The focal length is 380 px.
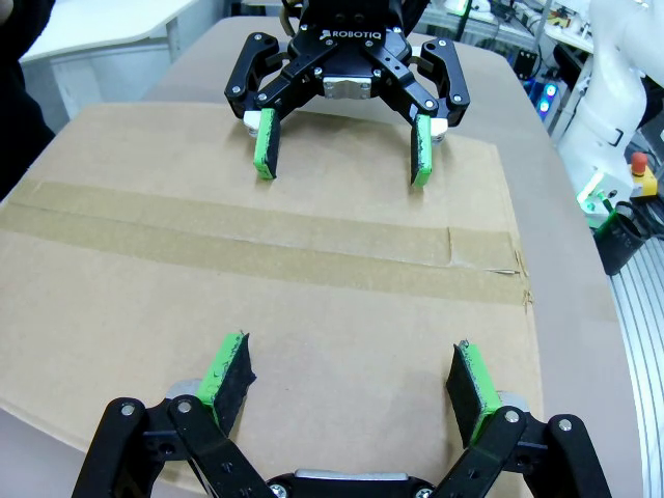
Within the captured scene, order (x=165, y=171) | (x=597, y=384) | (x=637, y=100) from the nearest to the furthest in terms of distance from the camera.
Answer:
(x=165, y=171)
(x=597, y=384)
(x=637, y=100)

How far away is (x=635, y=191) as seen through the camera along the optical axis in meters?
0.586

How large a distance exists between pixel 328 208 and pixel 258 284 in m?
0.060

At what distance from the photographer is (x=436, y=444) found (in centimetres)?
13.0

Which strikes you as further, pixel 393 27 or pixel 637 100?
pixel 637 100

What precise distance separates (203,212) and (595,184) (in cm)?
62.4

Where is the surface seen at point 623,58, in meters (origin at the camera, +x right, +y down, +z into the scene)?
(0.444, -0.299, 0.397)

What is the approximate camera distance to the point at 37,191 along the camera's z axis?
197mm

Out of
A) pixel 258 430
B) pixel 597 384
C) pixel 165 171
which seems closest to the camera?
pixel 258 430

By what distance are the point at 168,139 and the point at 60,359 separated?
0.525 ft

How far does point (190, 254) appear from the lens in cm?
17.8

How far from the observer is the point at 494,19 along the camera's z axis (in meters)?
1.234

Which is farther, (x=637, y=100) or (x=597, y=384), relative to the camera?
(x=637, y=100)

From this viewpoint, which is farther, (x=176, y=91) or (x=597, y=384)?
(x=176, y=91)

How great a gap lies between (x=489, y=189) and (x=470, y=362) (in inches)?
5.57

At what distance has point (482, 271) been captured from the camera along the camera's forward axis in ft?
0.606

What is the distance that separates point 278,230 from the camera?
19.2cm

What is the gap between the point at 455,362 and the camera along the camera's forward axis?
0.429 ft

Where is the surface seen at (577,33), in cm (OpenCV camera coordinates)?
(104.8, -94.5, 117.8)

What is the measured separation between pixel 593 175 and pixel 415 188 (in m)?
0.505

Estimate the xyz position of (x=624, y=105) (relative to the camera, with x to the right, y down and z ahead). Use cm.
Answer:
(45.5, -23.2, 43.1)

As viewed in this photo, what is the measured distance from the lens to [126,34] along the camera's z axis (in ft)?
2.085

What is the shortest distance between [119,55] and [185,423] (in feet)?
4.223
